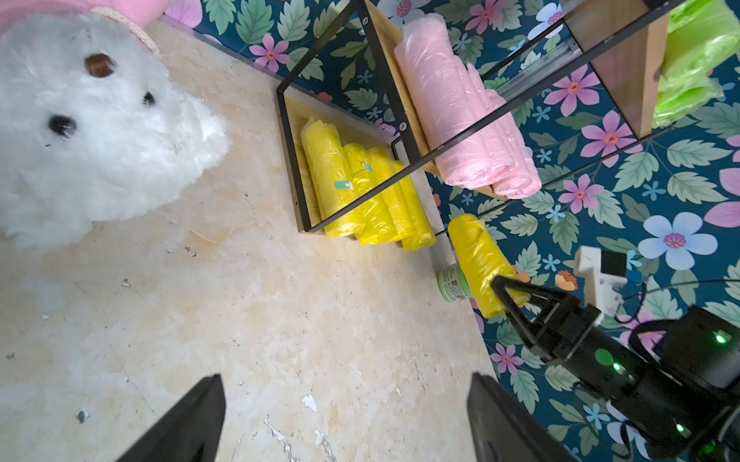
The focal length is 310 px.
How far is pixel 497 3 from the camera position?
509 mm

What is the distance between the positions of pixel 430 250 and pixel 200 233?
0.443m

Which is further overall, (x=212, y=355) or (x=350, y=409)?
(x=350, y=409)

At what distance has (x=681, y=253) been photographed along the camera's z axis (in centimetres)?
55.6

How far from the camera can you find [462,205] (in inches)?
31.10

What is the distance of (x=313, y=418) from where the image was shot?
0.304m

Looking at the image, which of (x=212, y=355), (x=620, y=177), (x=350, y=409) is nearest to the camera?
(x=212, y=355)

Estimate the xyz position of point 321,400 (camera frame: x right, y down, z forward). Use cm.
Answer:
(-5.1, 16.1, 31.7)

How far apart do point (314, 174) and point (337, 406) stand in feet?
0.827

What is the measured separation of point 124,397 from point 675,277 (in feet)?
2.534

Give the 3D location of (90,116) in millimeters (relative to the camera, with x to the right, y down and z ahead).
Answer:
(-158, -60, 161)

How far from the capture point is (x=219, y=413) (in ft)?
0.330

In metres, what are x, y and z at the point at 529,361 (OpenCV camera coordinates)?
(0.332, 0.255, 0.678)

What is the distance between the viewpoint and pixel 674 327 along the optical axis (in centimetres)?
29.8

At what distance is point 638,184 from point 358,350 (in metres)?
0.588

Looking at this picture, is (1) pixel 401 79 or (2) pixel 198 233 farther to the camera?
(1) pixel 401 79

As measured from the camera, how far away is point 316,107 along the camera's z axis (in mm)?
496

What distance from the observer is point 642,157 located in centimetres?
58.8

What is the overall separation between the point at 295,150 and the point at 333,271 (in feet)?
0.522

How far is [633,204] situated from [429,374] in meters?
0.481

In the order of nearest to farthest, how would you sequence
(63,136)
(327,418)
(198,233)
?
(63,136) < (198,233) < (327,418)

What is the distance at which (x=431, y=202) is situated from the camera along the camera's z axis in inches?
28.07

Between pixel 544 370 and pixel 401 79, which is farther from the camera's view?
pixel 544 370
